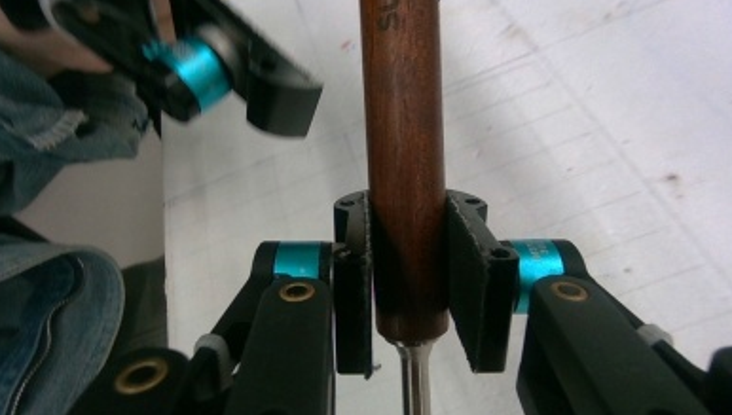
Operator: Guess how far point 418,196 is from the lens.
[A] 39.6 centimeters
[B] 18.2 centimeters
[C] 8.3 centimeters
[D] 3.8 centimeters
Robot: [C] 8.3 centimeters
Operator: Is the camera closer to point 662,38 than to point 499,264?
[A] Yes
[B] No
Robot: [B] No
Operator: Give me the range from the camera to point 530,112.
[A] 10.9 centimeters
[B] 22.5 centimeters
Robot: [B] 22.5 centimeters
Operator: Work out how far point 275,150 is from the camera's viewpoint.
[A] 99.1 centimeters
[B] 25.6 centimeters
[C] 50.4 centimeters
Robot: [B] 25.6 centimeters
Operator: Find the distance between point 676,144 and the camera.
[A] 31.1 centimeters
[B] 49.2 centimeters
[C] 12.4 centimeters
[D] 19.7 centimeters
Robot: [D] 19.7 centimeters
